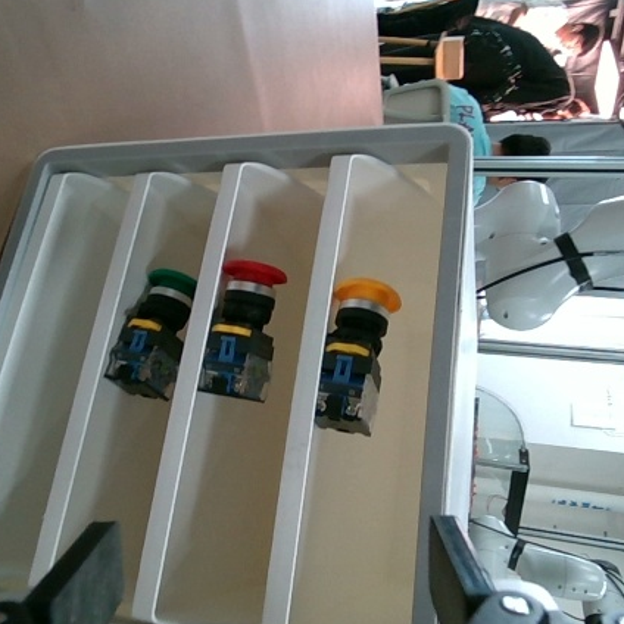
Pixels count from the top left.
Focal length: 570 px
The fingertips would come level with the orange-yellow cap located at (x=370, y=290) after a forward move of 0.150 m.
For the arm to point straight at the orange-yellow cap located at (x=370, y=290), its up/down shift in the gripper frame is 0.065 m up.
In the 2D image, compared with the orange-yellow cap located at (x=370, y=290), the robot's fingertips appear lower.
